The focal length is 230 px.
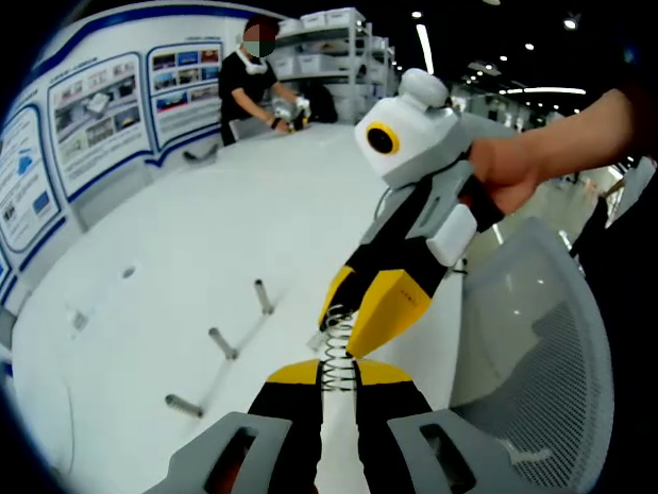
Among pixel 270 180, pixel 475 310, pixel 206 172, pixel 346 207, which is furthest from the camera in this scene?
pixel 206 172

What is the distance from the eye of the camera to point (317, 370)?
0.299 feet

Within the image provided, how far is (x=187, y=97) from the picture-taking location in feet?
5.106

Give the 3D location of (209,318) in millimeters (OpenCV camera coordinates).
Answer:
(-168, 98, 274)

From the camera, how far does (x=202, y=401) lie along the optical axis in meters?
0.182

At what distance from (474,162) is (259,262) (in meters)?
0.331

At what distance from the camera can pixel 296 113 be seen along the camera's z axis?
4.355 ft

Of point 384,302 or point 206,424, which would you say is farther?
point 206,424

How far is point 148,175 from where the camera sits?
0.768 m

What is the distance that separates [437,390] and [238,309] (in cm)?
27.4

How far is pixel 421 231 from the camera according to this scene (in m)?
0.116

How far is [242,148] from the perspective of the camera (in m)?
1.039

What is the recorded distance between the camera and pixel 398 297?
0.108m

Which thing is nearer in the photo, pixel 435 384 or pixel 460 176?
pixel 460 176

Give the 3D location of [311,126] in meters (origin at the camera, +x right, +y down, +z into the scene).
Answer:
(-0.123, -0.859, 1.449)

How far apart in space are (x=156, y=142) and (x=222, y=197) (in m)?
1.819

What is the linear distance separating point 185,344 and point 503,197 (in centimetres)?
39.7
